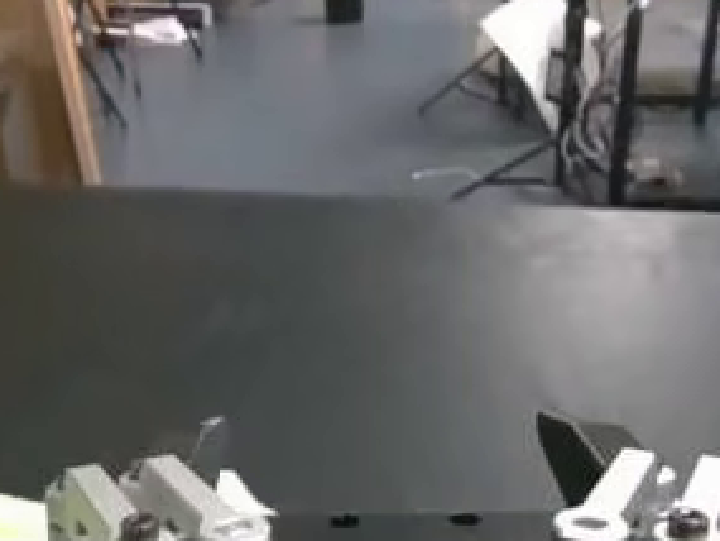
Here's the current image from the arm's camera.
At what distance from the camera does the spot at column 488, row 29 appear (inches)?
Approximately 120.3 inches.
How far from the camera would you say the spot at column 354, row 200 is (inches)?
Approximately 23.7 inches.
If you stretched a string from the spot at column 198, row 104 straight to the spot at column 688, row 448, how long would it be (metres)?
Approximately 3.553 metres.
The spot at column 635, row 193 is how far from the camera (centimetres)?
Approximately 253.7 centimetres.
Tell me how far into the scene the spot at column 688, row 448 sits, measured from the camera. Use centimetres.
Approximately 36.1 centimetres.
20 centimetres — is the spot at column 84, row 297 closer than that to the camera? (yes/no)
No.
